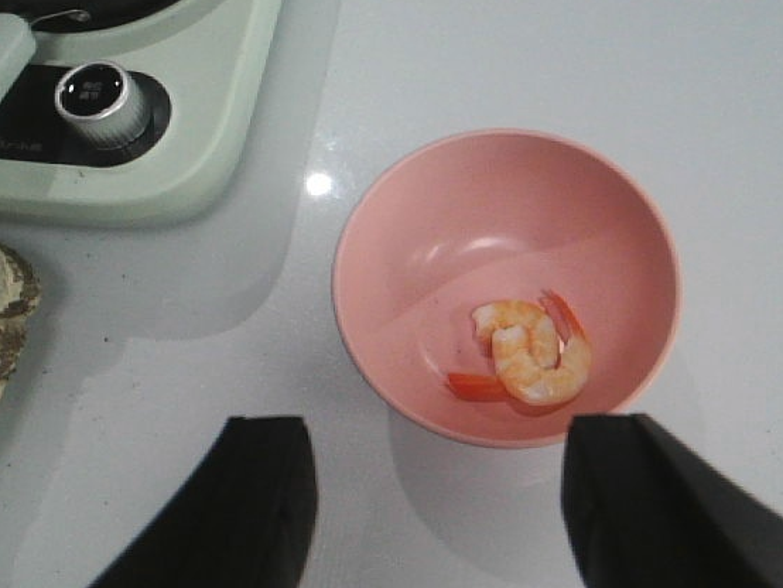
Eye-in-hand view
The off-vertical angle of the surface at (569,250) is 47°.
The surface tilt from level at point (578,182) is 60°.
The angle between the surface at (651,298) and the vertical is 31°.
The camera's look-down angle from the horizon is 67°.
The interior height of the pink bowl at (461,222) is 0.05 m.
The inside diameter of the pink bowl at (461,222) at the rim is 0.13 m.
